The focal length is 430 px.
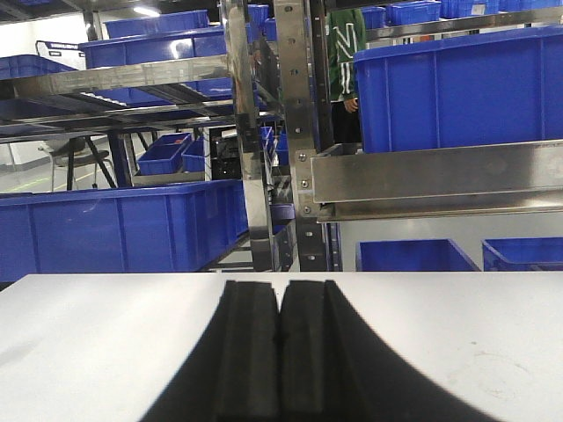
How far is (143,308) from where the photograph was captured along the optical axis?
0.625 metres

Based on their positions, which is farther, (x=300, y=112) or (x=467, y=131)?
(x=300, y=112)

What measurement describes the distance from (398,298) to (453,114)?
272 millimetres

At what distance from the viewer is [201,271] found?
2.838 ft

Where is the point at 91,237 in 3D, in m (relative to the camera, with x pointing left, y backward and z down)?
(0.370, -0.855, 0.078)

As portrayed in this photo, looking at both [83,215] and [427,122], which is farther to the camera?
[83,215]

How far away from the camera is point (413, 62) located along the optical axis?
0.618 metres

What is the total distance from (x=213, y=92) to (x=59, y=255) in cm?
55.0

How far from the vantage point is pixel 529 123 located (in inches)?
23.98

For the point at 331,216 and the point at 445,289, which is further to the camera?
the point at 331,216

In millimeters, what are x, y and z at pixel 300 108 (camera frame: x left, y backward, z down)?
(-34, -764, -158)

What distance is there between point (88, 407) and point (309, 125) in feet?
1.749

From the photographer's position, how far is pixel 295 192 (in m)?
0.807

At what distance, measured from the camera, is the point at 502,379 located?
41.9cm

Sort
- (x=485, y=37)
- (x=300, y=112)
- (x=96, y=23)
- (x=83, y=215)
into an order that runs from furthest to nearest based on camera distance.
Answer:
(x=96, y=23) → (x=83, y=215) → (x=300, y=112) → (x=485, y=37)

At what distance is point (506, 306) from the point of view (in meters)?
0.538

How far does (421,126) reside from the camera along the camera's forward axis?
2.076ft

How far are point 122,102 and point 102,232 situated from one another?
0.499 m

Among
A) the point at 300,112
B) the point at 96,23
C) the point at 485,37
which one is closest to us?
the point at 485,37

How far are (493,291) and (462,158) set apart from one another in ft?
0.607

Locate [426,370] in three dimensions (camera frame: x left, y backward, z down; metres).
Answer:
(-0.145, -0.437, 0.173)

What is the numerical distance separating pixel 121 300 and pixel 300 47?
49.8 cm

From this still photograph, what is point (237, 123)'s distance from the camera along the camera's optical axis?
2.489 feet
